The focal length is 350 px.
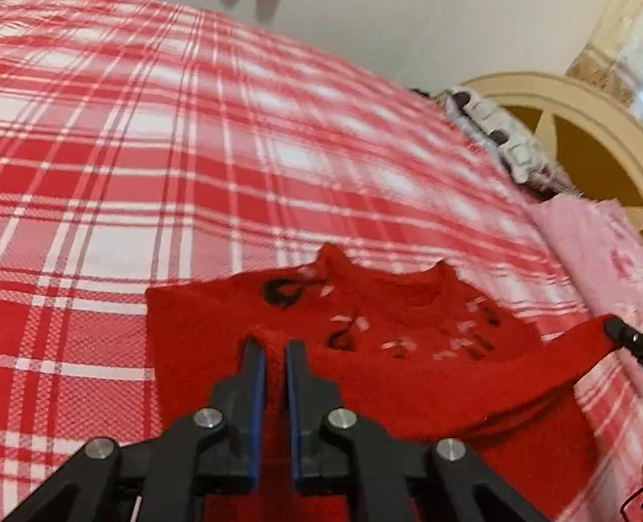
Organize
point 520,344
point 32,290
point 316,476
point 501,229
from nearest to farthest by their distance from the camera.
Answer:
point 316,476
point 32,290
point 520,344
point 501,229

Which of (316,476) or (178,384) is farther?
(178,384)

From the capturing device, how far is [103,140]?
0.246 m

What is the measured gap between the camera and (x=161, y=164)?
25.9 cm

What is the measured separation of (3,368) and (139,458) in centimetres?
12.0

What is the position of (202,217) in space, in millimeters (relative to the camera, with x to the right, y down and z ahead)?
(-86, -32, 243)

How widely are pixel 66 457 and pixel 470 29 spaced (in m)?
2.144

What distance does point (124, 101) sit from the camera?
29.8 centimetres

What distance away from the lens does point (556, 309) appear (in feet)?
1.594

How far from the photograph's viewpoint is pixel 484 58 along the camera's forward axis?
1420mm

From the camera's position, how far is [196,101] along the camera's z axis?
0.365 m

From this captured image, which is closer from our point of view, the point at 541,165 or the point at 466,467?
the point at 466,467

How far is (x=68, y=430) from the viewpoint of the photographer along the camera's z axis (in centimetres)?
11.3

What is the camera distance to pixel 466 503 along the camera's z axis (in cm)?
5.3

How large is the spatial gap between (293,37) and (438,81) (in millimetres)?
848

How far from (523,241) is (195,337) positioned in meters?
0.645

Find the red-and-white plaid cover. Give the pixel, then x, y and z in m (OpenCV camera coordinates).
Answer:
(56, 167), at (-0.198, -0.072, 0.203)

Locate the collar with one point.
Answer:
(395, 287)

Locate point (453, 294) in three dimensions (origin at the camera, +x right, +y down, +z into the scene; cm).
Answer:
(13.0, 3.3, 32.5)
